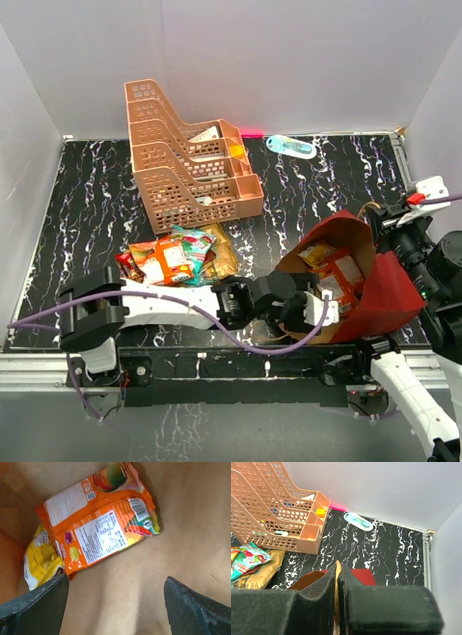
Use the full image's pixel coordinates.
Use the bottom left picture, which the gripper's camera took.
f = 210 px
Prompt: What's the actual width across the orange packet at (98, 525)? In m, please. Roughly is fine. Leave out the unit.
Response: 0.15

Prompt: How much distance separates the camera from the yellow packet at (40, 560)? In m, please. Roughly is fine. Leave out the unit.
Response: 0.28

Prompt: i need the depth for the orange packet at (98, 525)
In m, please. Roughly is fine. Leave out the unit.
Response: 0.26

